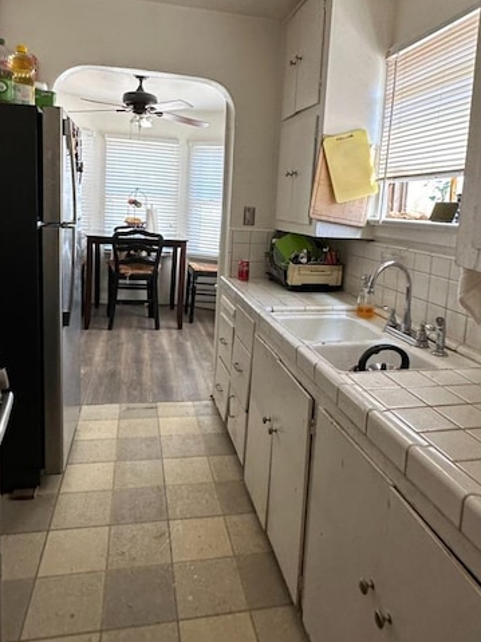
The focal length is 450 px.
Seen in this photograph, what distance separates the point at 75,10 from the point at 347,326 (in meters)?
2.16

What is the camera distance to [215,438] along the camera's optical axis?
2569 millimetres

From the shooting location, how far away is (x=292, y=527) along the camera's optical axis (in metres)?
1.51

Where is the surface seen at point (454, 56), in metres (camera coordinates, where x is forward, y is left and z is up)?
(1.57, -0.81, 1.01)

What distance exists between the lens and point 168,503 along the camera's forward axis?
6.71 feet

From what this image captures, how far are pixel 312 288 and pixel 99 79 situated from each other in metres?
2.92

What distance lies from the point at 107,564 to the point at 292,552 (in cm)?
67

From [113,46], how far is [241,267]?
1421 millimetres

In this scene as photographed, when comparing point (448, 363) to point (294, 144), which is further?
point (294, 144)

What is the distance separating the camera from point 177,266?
5.06 meters

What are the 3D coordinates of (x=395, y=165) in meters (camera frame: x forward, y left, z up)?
(1.95, -0.71, 0.72)

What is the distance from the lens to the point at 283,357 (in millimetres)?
1557

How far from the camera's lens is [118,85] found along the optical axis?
390cm

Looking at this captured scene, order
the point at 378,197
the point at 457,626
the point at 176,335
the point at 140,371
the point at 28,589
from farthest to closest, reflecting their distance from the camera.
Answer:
the point at 176,335
the point at 140,371
the point at 378,197
the point at 28,589
the point at 457,626

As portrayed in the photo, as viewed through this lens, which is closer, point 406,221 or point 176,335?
point 406,221

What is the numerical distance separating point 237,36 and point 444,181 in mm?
1525

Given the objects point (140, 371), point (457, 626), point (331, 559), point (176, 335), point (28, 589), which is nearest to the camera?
point (457, 626)

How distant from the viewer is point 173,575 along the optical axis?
1.70 m

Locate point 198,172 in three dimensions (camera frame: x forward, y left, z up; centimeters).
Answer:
(526, 51, 186)

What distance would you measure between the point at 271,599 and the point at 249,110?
2.34 m

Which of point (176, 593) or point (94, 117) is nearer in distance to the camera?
point (176, 593)

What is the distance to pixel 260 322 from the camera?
1.82 m

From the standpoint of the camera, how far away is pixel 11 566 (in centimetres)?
168
